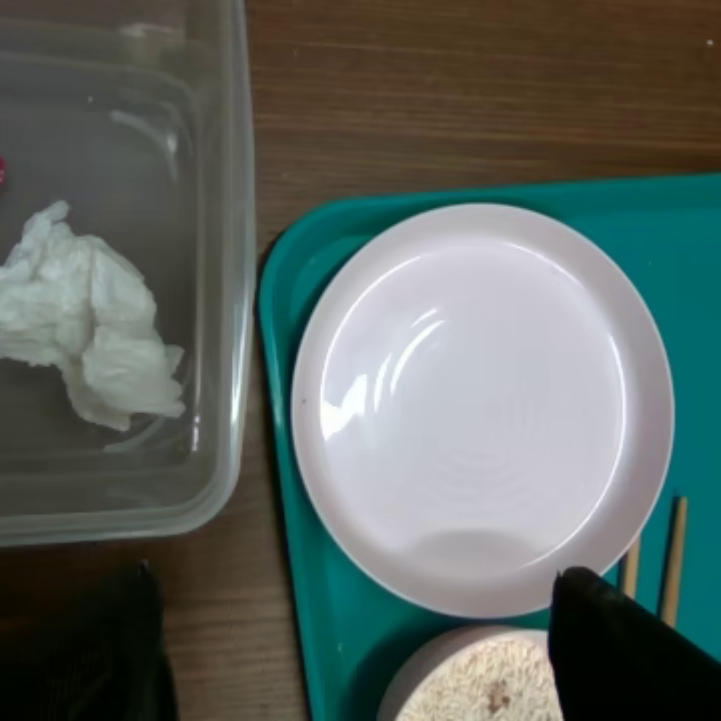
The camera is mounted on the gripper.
To spot the white tissue at pixel (57, 309) near the beginning of an edge-to-edge sweep of the photo, should the sweep begin at the left or right edge?
Answer: left
Suppose a camera move to centre the white plate at pixel (483, 397) is too small. Which side of centre will the white plate at pixel (483, 397) still be on, left or right?
Answer: right
Would the white tissue at pixel (57, 309) appear on the left or right if this photo were shown unmirrored?
Answer: left
